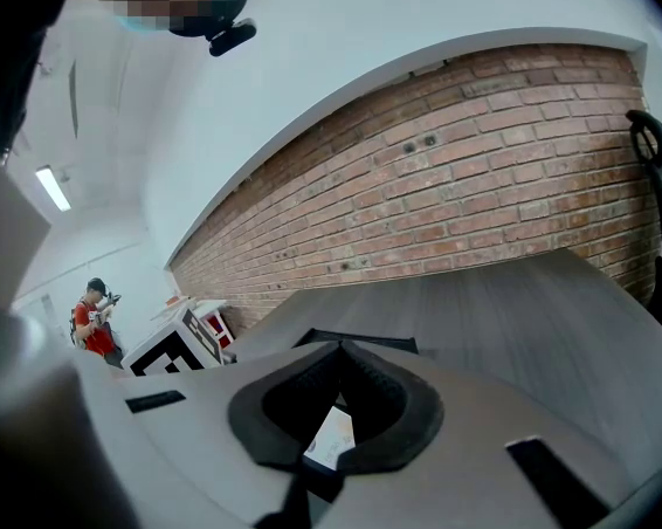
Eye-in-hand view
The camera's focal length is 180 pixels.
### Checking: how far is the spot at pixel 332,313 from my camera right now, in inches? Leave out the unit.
24.4

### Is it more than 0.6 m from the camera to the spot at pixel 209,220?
Yep

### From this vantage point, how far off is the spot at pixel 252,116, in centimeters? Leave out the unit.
55.6

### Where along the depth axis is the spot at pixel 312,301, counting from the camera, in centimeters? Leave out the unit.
78.1

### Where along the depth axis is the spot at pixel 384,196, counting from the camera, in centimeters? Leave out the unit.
57.9

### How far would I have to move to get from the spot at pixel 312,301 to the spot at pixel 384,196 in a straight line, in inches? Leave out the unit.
20.7

